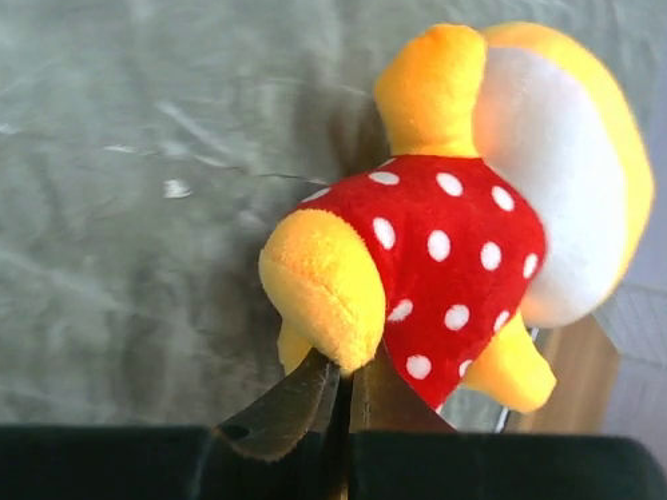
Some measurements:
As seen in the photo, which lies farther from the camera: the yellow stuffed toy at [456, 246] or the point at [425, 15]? Farther: the point at [425, 15]
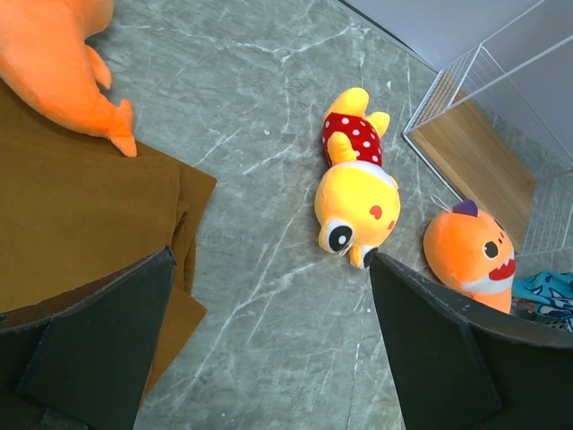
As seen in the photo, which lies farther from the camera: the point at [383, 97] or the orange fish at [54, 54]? Farther: the point at [383, 97]
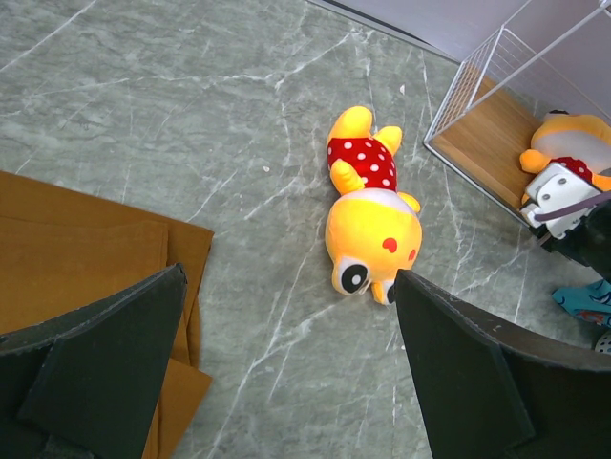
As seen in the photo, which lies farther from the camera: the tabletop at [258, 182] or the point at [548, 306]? Farther: the point at [548, 306]
